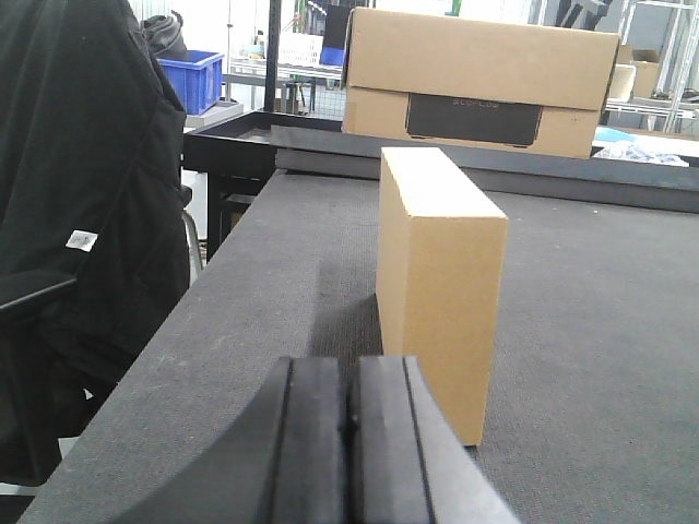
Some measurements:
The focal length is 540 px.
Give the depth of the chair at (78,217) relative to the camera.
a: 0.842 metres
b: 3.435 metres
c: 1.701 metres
a

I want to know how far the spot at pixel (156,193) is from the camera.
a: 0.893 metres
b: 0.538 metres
a

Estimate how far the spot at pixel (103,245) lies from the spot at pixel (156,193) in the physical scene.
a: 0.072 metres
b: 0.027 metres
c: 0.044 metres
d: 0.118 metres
d

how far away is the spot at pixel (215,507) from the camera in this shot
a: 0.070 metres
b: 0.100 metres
a

